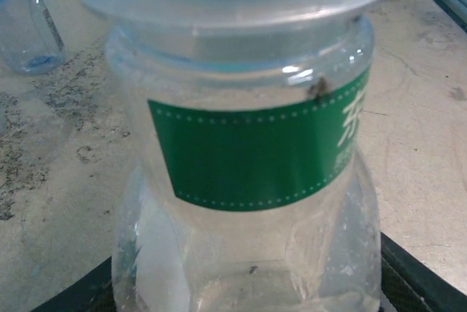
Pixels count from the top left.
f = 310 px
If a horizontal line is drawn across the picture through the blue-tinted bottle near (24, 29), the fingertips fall below it.
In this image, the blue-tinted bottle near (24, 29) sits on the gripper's left.
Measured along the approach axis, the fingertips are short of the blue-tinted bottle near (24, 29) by 9.3 inches.
